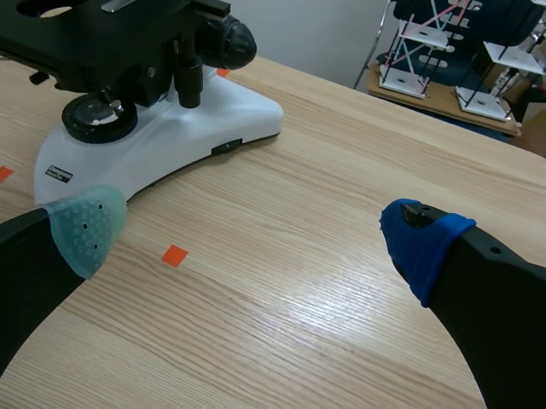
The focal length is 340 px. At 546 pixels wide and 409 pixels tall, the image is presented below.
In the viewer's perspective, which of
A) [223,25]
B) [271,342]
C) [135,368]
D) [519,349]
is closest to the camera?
[519,349]

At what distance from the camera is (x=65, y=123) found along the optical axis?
11.72 inches

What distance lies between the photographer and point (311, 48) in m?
1.375

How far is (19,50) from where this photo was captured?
7.61 inches

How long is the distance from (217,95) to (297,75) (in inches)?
8.44

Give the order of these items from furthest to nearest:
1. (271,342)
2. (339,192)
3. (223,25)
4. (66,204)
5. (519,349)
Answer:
(339,192)
(223,25)
(271,342)
(66,204)
(519,349)

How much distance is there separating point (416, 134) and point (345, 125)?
11.3 cm

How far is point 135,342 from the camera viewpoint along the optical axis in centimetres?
27.3

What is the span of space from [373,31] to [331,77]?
0.815ft

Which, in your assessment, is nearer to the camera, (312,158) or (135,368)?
(135,368)

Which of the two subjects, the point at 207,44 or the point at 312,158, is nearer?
the point at 207,44

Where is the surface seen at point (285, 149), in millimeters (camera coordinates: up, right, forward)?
(71, 9, 443)

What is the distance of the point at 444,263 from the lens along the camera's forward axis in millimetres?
91

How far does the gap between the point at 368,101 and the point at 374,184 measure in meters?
0.183

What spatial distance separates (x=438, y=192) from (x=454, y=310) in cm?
39.0

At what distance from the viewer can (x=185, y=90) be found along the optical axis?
1.026 feet

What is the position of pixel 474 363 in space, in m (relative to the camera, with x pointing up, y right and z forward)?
(-0.039, 0.048, 0.081)

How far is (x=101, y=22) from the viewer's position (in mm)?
216

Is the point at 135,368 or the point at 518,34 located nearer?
the point at 135,368

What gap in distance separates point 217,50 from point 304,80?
249 mm

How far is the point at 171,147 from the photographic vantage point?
1.135ft

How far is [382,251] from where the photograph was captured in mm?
369

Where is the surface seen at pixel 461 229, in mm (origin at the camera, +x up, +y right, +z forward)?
(-7, 48, 87)
